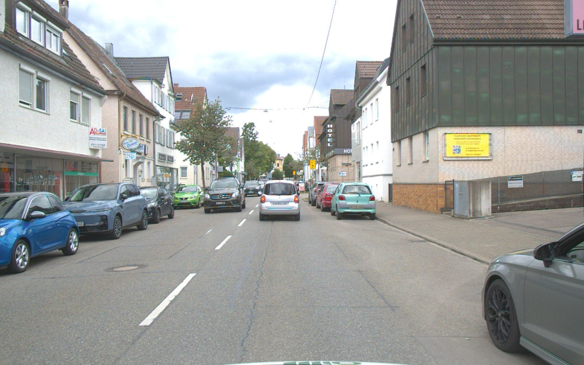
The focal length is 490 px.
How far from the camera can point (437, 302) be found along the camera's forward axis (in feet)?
21.3

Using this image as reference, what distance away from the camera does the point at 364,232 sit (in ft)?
51.4

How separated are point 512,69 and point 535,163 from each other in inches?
151

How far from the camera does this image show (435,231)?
15.2m

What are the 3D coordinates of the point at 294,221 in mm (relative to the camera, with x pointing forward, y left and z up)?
(19864, 98, -1625)

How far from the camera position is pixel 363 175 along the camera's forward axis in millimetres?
39117

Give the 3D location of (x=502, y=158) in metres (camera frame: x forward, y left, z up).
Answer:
(20.53, -8.58, 0.85)

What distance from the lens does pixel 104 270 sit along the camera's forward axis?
9.49 metres

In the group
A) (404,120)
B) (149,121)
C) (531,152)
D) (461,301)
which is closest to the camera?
(461,301)

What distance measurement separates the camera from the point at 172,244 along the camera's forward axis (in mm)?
13017

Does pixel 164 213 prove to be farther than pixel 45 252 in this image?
Yes

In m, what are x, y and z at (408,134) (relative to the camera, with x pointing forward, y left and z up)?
(25.01, -5.67, 2.19)

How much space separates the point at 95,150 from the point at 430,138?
1606cm

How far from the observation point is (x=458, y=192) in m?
18.4

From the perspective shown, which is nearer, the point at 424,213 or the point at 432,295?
the point at 432,295

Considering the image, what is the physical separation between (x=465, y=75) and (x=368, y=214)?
6820 millimetres

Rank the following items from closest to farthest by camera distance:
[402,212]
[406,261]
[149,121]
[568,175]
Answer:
[406,261], [568,175], [402,212], [149,121]

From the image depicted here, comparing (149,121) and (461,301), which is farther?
(149,121)

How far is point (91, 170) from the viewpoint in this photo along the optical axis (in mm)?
23984

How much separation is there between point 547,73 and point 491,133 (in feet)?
11.1

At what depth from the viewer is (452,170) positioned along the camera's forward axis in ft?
67.2

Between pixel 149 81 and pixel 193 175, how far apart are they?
20.4m

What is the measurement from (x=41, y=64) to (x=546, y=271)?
1906 centimetres
